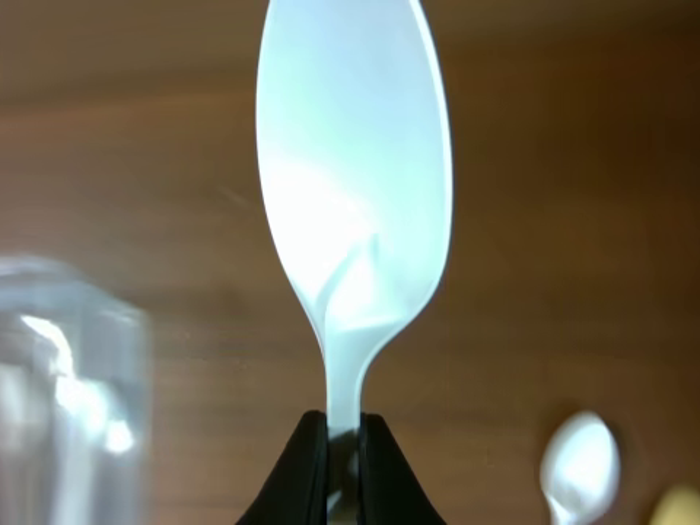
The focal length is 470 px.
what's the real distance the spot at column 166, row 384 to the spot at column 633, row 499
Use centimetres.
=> ~31.8 cm.
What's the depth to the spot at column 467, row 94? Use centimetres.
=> ~37.5 cm.
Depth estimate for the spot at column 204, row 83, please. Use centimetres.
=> ~40.3 cm.
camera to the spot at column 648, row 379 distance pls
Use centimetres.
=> ~31.0 cm.
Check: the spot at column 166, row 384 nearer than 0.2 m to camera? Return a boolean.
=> False
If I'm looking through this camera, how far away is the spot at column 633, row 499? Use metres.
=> ~0.293 m.
